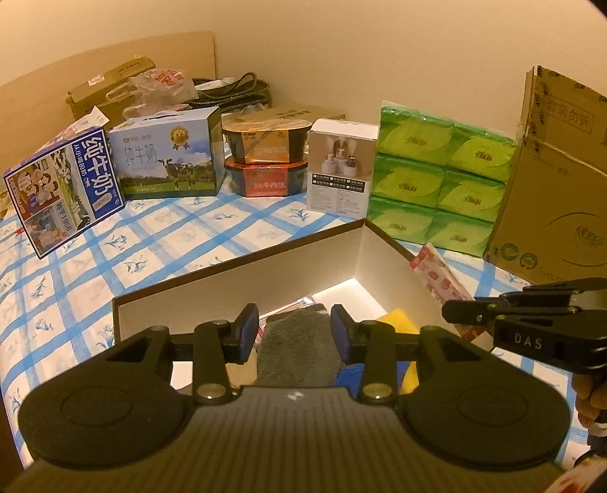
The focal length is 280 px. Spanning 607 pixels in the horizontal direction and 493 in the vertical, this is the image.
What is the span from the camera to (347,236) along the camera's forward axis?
38.1cm

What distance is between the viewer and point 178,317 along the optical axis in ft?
1.028

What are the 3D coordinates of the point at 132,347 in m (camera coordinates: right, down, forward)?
(-0.053, 0.035, 0.077)

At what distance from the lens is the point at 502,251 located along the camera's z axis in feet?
1.476

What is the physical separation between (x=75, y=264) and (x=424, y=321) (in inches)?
25.27

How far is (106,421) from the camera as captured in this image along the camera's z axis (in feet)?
0.134

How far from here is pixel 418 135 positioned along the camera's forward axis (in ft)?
1.401

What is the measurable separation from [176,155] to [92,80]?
806 millimetres

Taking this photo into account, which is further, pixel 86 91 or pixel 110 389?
pixel 86 91

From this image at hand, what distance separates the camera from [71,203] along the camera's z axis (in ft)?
1.654

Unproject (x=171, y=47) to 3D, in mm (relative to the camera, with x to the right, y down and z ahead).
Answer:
(-657, -1031, 1146)

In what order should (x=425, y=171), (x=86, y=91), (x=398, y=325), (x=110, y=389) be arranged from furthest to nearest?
(x=86, y=91) > (x=425, y=171) > (x=398, y=325) > (x=110, y=389)

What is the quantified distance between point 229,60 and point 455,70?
118.8 cm

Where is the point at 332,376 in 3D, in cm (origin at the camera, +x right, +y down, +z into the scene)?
(3.5, 12.7, 24.3)

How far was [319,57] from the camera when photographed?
1.022m

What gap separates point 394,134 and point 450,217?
0.188 m

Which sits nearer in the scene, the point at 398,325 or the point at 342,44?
the point at 398,325

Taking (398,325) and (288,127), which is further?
(288,127)

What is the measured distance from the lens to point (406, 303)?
13.89 inches

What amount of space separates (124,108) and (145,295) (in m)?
0.942

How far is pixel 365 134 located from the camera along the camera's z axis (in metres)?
0.498

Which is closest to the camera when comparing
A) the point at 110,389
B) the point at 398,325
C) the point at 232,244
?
the point at 110,389

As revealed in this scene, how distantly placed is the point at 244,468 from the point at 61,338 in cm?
47.7
